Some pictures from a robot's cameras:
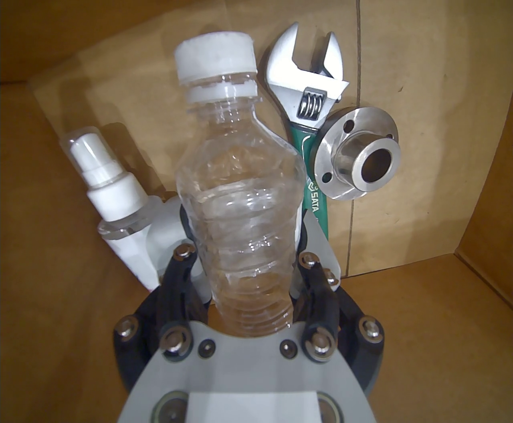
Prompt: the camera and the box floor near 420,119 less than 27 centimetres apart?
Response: yes

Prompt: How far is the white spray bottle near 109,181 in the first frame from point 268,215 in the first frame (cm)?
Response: 9.1

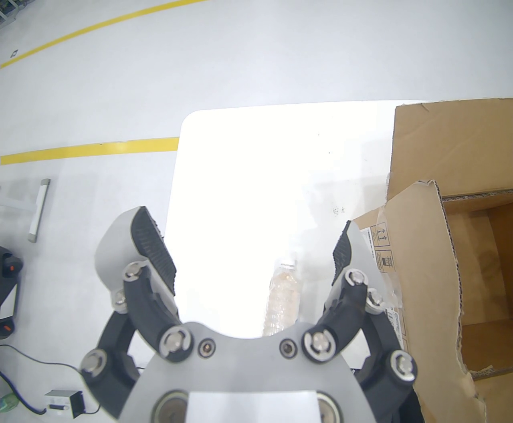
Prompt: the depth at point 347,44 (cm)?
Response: 124.0

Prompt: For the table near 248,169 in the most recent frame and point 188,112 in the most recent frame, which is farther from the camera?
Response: point 188,112 in the most recent frame

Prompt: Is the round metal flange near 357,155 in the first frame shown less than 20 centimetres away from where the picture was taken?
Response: yes

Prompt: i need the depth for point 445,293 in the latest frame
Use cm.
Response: 15.2

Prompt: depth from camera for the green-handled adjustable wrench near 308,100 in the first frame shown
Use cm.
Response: 10.2

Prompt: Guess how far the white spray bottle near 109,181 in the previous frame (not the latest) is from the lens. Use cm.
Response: 10.4

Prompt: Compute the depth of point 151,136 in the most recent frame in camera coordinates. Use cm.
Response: 127.4

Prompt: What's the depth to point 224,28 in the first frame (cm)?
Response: 9.4

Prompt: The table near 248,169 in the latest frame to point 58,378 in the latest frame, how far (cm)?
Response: 176.9

